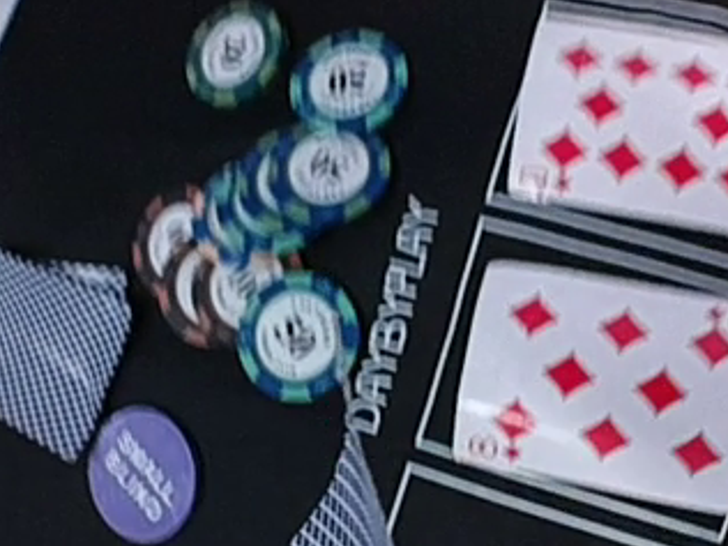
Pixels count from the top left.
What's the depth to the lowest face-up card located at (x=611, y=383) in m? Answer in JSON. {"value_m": 0.207}
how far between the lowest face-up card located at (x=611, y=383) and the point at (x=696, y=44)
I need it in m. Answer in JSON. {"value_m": 0.108}
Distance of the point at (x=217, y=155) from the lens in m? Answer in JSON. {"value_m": 0.274}
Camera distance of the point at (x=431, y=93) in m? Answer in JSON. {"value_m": 0.250}
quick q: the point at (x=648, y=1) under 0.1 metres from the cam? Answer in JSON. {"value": false}
